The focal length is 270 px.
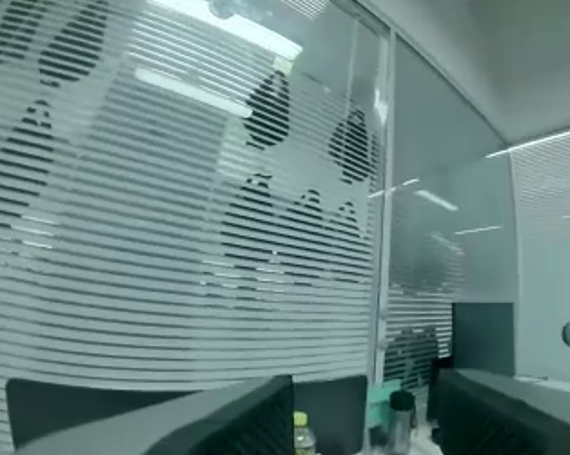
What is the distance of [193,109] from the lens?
65.7 centimetres

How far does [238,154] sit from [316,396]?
614mm

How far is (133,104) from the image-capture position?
596 millimetres

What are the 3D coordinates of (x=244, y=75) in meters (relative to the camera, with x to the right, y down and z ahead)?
(-0.125, -0.413, 0.720)

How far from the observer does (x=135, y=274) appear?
1.794ft

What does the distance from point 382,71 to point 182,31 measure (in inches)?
28.16

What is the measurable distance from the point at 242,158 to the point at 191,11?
17.67 inches

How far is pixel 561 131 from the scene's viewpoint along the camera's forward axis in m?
1.10

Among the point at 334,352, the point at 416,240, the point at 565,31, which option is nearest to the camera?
the point at 334,352

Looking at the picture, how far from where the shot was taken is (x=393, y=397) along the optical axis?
0.61m

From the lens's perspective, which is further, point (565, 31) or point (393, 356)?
point (565, 31)

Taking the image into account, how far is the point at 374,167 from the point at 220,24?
25.16 inches

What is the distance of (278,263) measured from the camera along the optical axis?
68.8cm

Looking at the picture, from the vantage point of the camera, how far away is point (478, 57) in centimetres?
140.2

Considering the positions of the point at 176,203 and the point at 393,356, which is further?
the point at 393,356

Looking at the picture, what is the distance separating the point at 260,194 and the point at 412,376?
2.557 ft

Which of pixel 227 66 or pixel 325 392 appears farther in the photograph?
pixel 227 66

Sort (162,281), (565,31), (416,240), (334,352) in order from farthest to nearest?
(565,31) → (416,240) → (334,352) → (162,281)

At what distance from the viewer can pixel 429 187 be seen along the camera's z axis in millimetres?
967

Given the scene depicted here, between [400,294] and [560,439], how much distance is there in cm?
87.2

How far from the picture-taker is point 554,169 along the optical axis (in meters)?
1.16

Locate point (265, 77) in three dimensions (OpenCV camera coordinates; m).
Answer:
(-0.069, -0.426, 0.748)

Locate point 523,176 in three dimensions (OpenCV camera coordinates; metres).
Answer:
(1.529, -0.369, 1.344)
